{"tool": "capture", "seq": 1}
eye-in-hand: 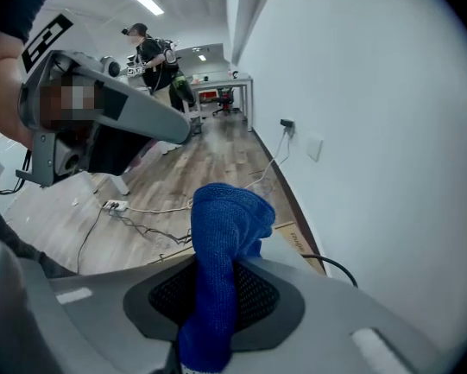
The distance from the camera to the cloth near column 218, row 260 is 3.4 inches.
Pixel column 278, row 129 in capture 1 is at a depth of 33.7 inches.
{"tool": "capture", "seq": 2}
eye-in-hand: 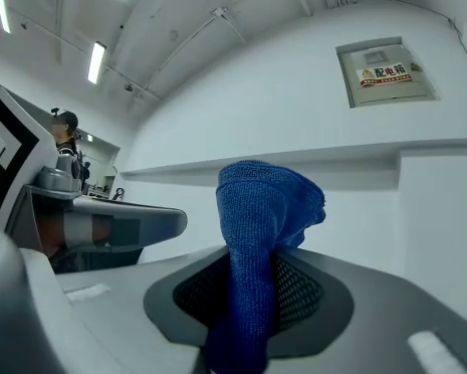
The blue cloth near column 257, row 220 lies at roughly 3.8 inches from the camera.
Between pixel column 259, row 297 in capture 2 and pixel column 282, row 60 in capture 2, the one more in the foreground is pixel column 259, row 297 in capture 2.
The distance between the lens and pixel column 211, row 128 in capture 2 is 44.5 inches.
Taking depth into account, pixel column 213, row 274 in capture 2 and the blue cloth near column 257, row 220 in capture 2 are 1.7 inches apart.
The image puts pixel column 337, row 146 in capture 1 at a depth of 14.0 inches.
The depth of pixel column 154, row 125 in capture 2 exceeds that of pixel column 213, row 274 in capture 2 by 92.9 inches.
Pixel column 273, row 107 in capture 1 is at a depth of 35.5 inches.
